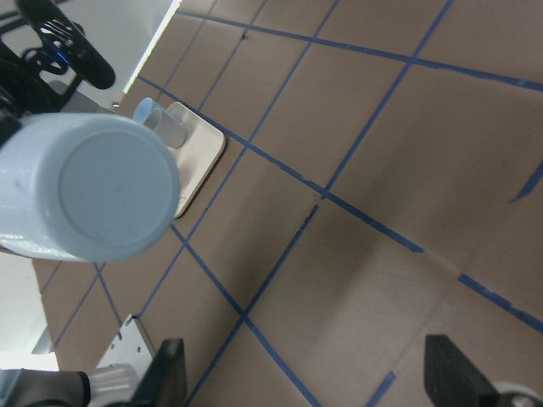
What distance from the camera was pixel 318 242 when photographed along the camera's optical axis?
0.595 meters

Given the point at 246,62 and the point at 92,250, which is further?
the point at 246,62

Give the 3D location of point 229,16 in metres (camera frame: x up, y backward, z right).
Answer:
(0.481, -1.021, -0.122)

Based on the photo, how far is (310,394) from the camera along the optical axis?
1.710ft

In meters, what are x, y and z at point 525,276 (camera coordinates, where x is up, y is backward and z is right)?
(-0.080, -0.409, 0.261)

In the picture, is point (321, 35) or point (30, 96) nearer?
point (30, 96)

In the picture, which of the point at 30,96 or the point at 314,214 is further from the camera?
the point at 314,214

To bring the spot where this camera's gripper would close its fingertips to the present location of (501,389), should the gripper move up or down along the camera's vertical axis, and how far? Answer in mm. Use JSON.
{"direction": "down", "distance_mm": 130}

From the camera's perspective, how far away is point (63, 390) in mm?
596

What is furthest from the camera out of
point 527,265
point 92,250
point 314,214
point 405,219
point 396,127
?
point 314,214

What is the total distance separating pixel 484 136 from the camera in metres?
0.485

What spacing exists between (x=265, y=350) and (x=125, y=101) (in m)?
1.000

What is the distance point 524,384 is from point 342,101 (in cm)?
46.6

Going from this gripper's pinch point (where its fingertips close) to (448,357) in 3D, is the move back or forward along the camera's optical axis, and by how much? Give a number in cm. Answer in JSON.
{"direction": "back", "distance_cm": 3.3}

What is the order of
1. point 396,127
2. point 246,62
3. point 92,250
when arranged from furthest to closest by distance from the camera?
point 246,62, point 396,127, point 92,250

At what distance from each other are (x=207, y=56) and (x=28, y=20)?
31.27 inches

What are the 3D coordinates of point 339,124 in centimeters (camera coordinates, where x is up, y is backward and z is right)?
(12.7, -64.8, 10.5)

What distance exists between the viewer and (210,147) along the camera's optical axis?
0.862 m

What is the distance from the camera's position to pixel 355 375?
19.29 inches

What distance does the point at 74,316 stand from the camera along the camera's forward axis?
3.332 feet

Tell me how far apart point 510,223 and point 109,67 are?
43.1 centimetres

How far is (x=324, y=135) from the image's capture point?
0.661 metres

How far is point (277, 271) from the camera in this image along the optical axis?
0.628 metres

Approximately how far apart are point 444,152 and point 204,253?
0.468 meters

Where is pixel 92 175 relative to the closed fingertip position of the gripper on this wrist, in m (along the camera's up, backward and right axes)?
(0.073, -0.041, -0.105)

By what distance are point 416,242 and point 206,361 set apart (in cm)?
40.3

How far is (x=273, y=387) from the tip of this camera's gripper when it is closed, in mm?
452
